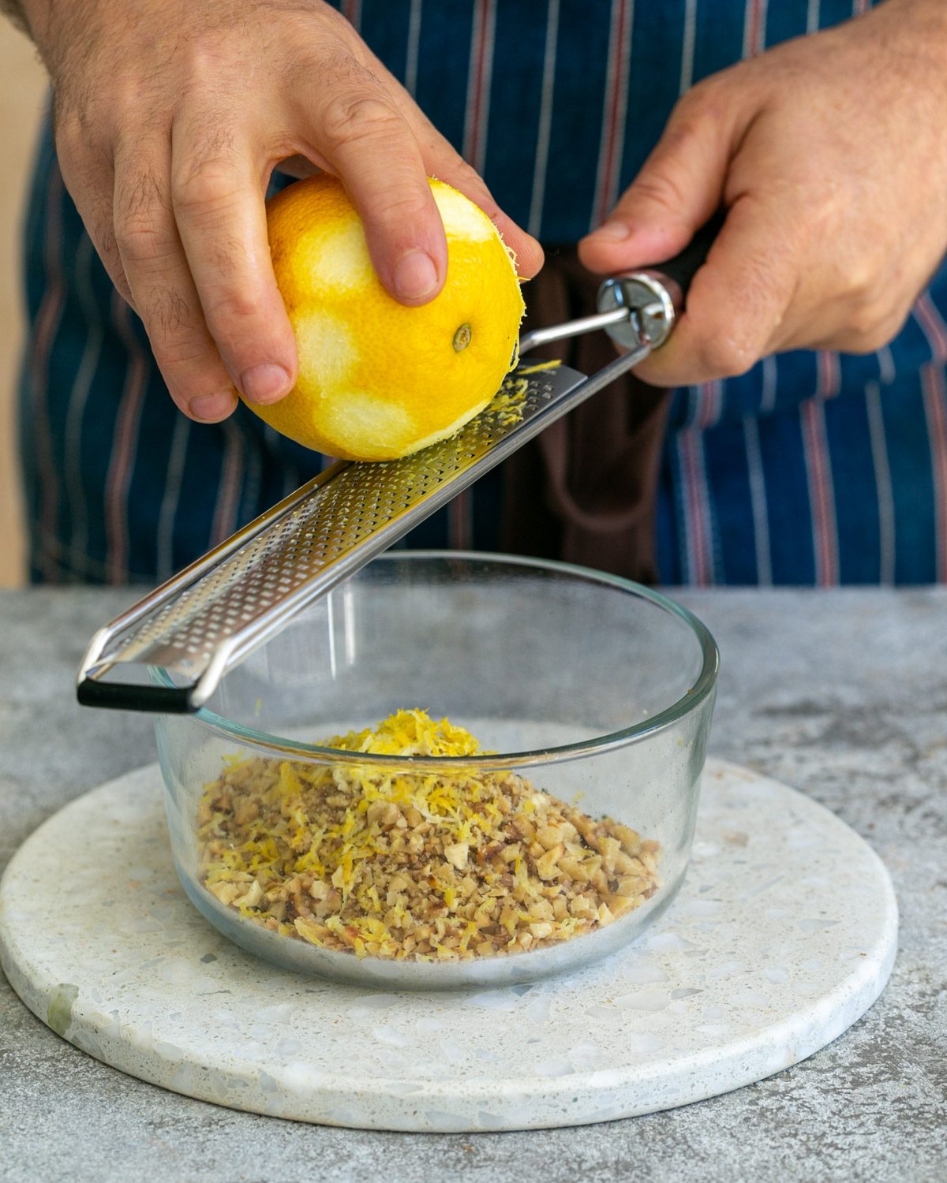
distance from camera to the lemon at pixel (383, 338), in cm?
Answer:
53.8 centimeters
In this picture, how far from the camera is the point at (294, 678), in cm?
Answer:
70.2 centimeters
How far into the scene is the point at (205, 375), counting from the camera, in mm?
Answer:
558 millimeters
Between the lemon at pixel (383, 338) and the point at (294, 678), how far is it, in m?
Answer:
0.193 meters
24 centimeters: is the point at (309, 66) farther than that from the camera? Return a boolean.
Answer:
True
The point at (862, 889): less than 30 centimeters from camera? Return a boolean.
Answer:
False
